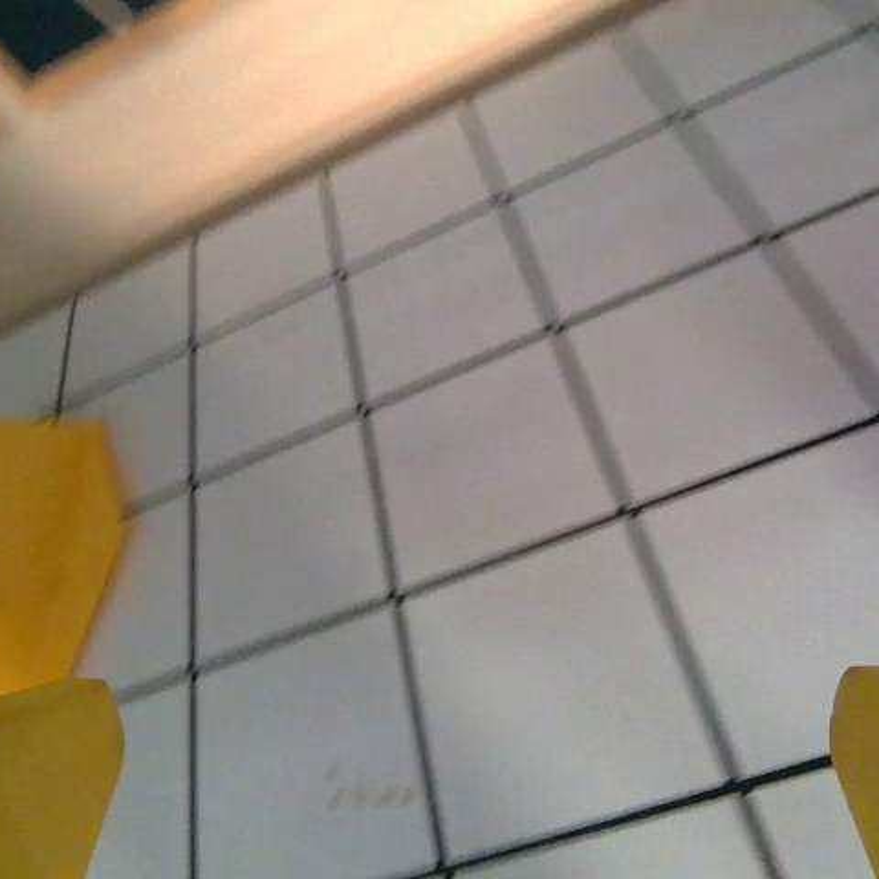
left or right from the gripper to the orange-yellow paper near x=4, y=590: Left.
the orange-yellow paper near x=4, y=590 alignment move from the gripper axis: Left 0.217m / down 0.142m.
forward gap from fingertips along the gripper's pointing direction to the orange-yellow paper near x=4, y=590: 0.207m.
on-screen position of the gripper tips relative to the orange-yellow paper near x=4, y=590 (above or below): Below.
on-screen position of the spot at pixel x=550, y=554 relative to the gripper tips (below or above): Above.
